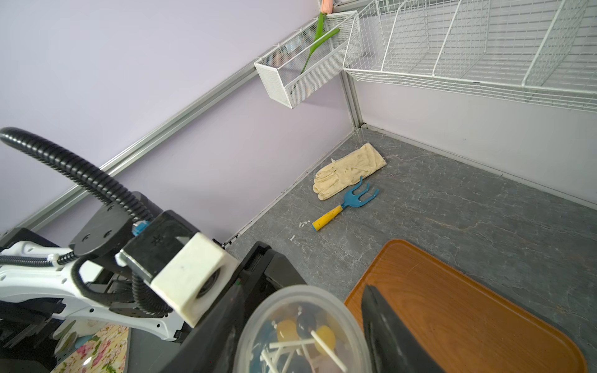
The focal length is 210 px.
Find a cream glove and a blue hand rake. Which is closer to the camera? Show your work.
Cream glove: pixel (348, 171), depth ≈ 70.5 cm
Blue hand rake: pixel (342, 206), depth ≈ 62.9 cm
Depths: 62.9 < 70.5
Closer: blue hand rake
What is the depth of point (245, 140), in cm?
66.9
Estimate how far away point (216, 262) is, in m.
0.11
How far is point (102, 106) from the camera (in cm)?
47.5
